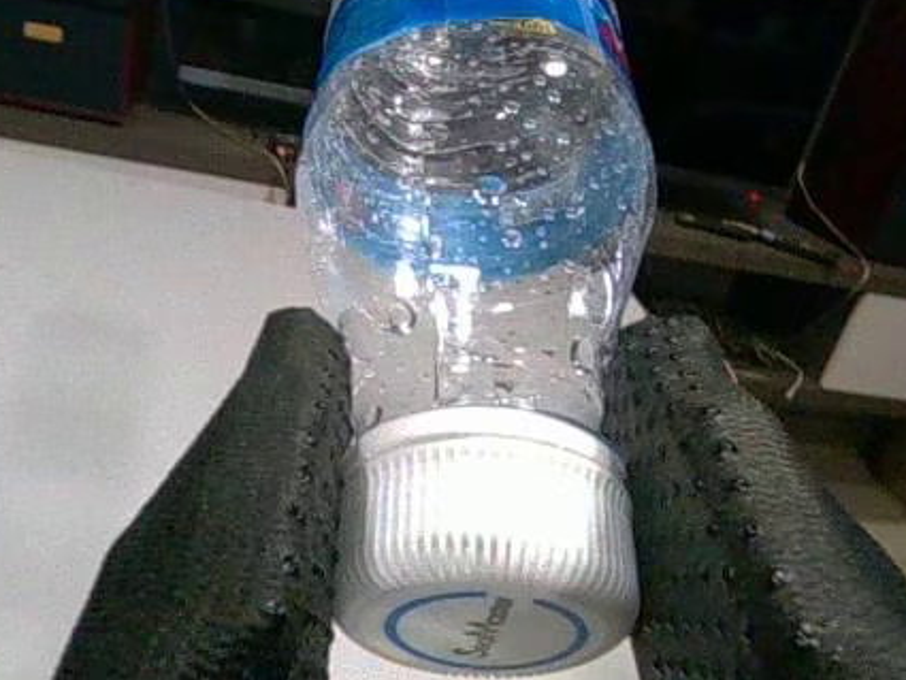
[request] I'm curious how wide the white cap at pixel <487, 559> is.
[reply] 1.1in
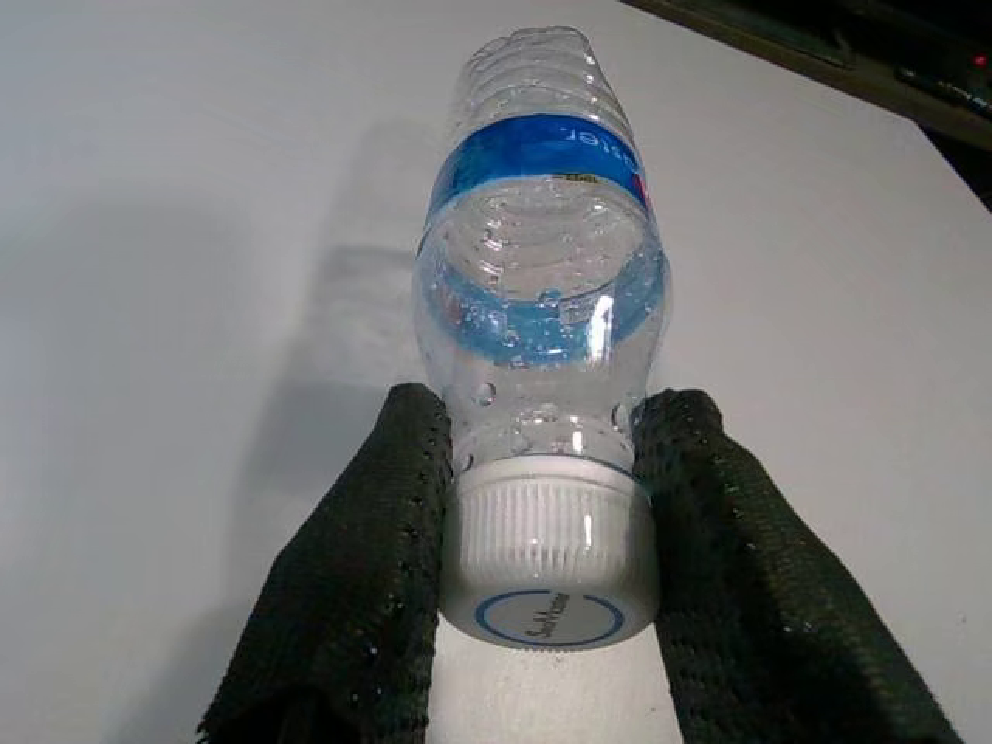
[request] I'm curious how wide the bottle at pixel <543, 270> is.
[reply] 1.7in
